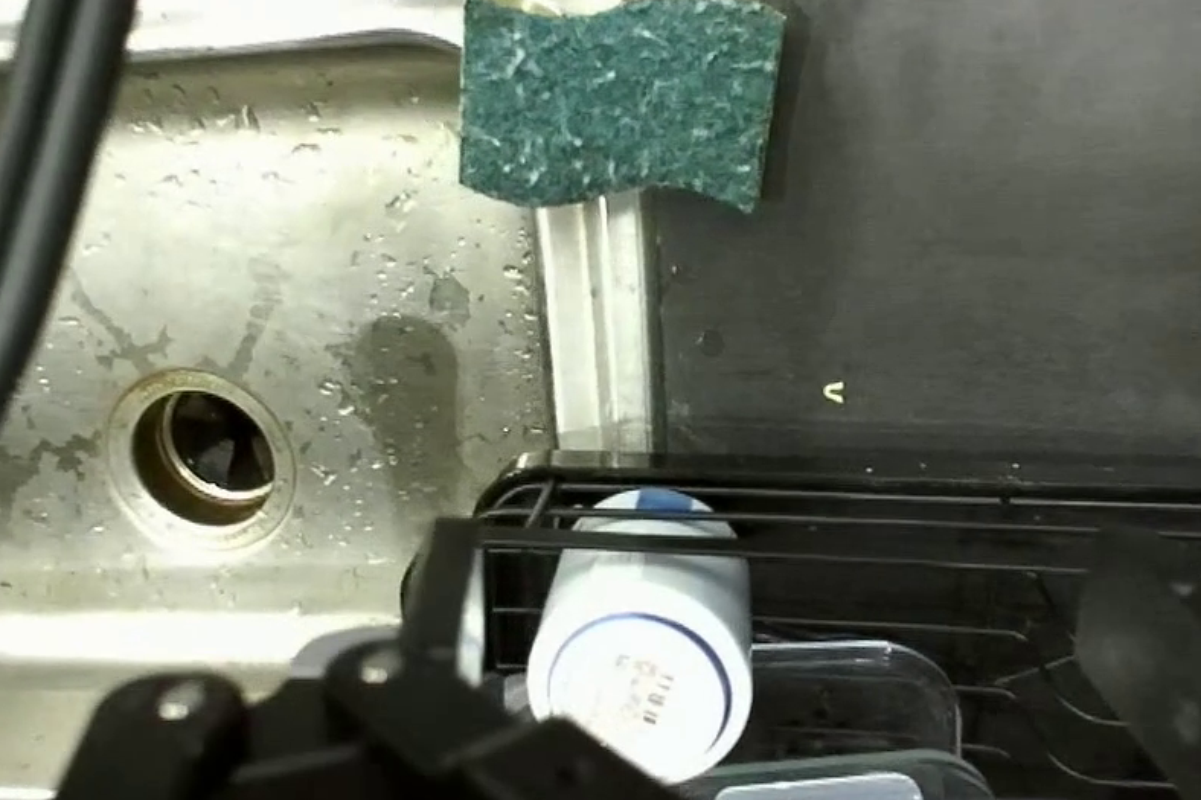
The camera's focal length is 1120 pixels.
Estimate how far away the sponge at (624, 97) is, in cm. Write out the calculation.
Physical span ≈ 10.8 cm
Edge pixels: (461, 93), (771, 101)
Span in the image = √((771 - 461)² + (101 - 93)²) = 310 px
Depth = focal length × physical span / span in the image = 1120 × 10.8 / 310 = 39.0 cm
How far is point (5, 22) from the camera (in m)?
0.44
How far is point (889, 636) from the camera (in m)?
0.44
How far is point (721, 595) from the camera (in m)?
0.36
